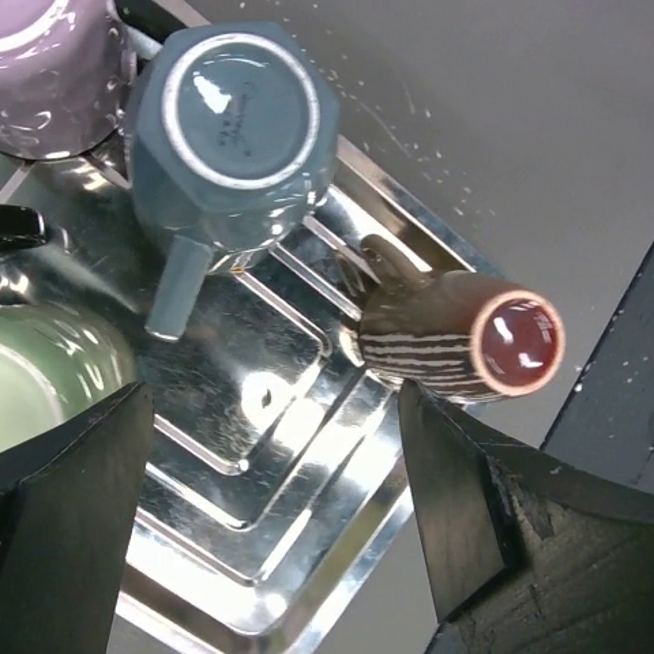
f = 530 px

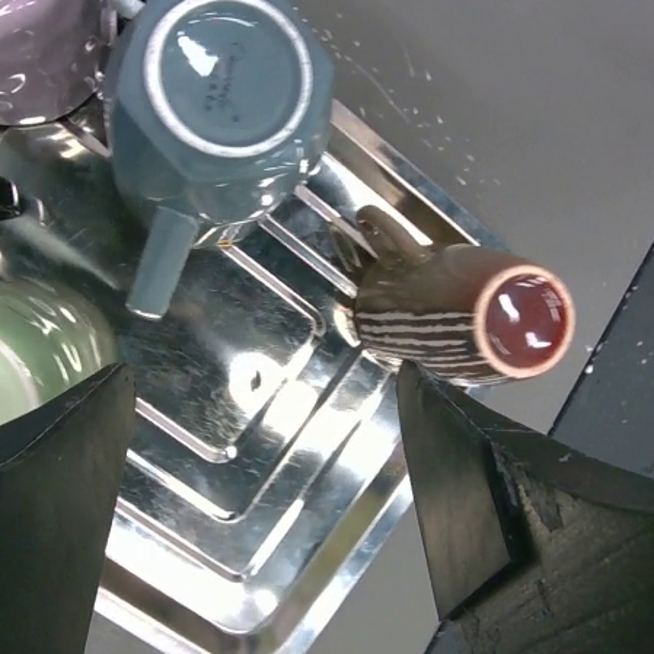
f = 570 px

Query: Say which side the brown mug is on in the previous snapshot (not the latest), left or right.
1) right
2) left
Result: 1
